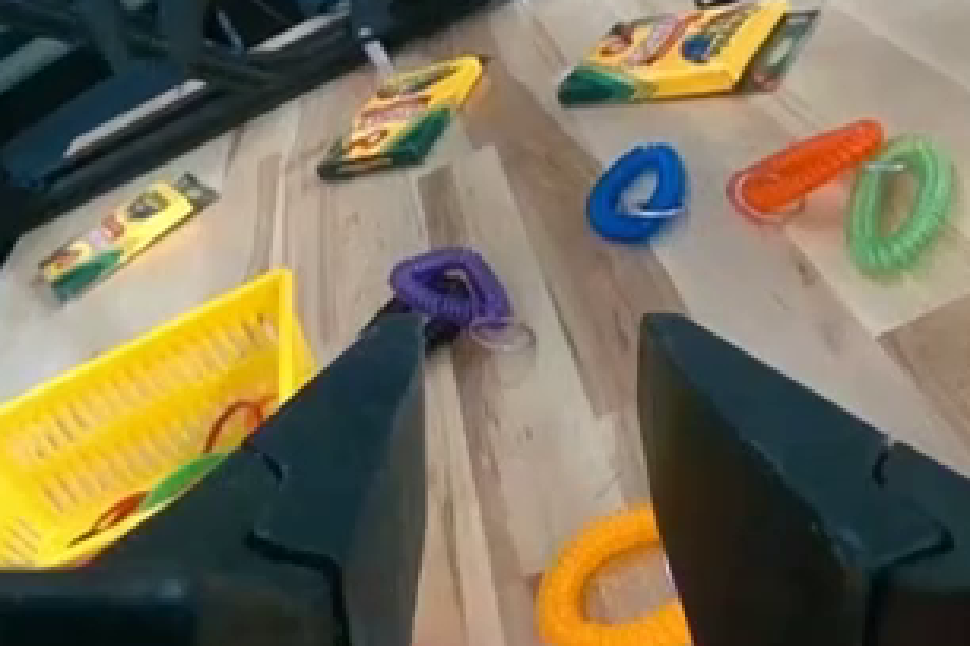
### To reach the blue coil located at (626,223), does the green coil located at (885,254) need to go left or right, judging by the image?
left

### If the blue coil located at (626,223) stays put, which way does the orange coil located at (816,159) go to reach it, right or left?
left

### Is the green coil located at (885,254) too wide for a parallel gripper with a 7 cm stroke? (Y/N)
N

